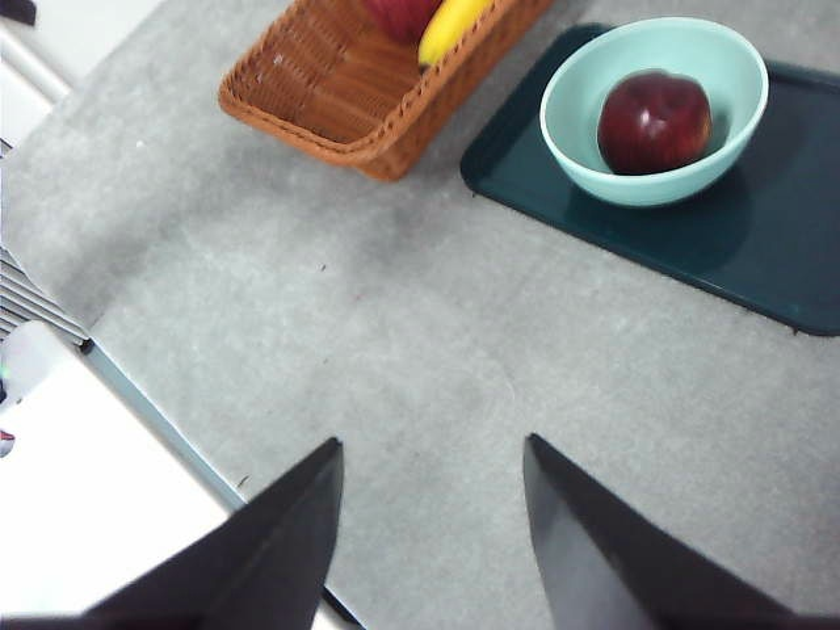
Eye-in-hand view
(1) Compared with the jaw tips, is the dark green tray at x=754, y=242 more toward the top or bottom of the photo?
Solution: Top.
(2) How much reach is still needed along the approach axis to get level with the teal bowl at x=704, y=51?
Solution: 270 millimetres.
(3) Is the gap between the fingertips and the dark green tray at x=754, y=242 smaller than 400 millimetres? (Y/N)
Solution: Y.
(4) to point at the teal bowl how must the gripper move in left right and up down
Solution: 157 millimetres right, 89 millimetres up.
